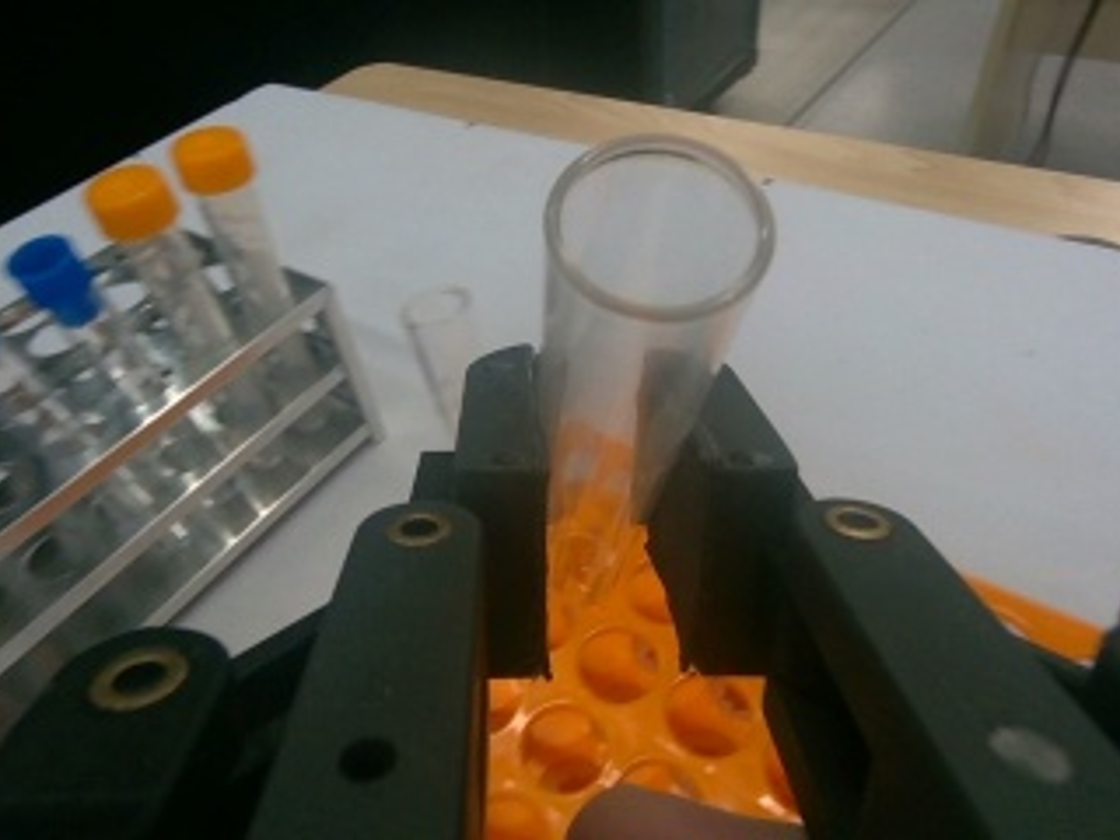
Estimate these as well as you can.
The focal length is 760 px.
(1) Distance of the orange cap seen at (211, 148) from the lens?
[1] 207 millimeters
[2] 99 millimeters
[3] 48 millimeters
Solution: [1] 207 millimeters
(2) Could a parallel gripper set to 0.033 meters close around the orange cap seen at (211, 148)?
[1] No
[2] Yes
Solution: [2] Yes
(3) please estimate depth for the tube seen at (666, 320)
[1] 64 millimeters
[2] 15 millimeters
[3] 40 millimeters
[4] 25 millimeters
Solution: [1] 64 millimeters
